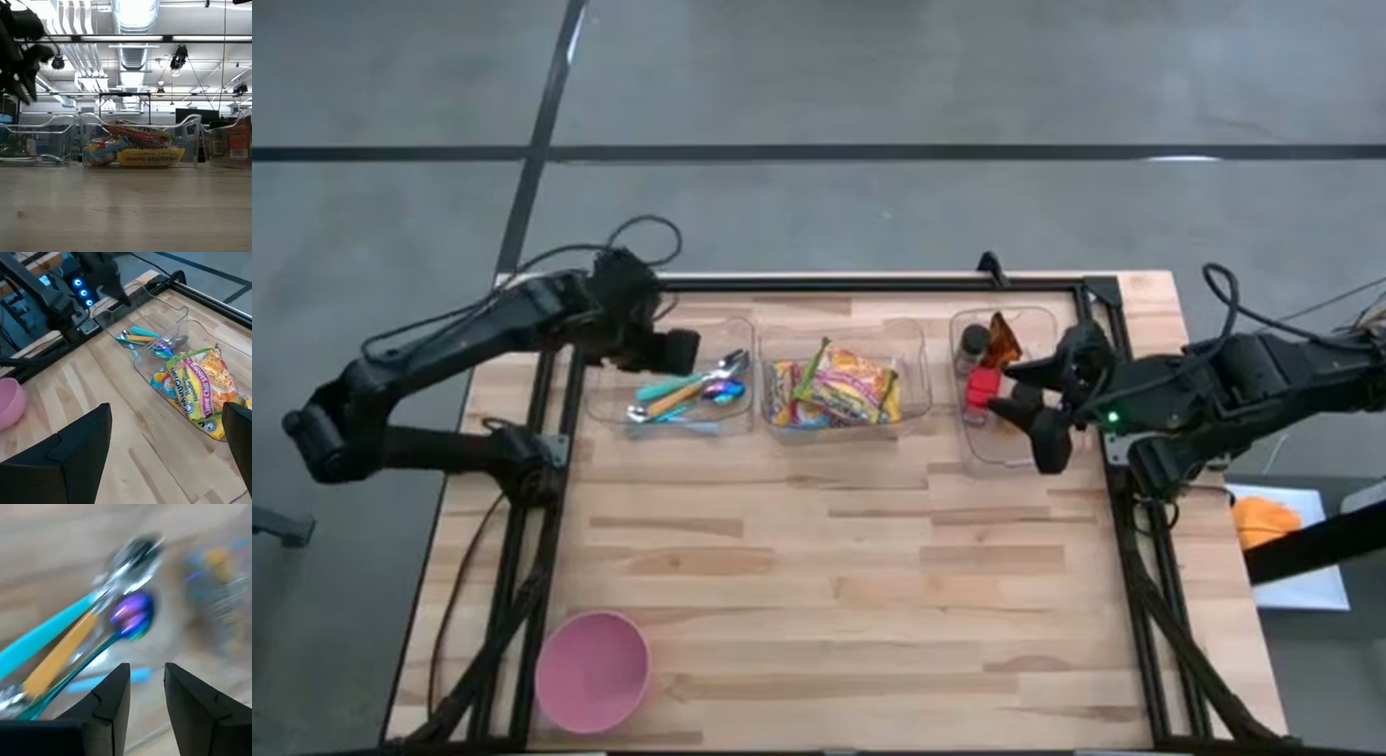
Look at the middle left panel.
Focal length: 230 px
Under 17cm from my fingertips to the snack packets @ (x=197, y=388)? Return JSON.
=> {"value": false}
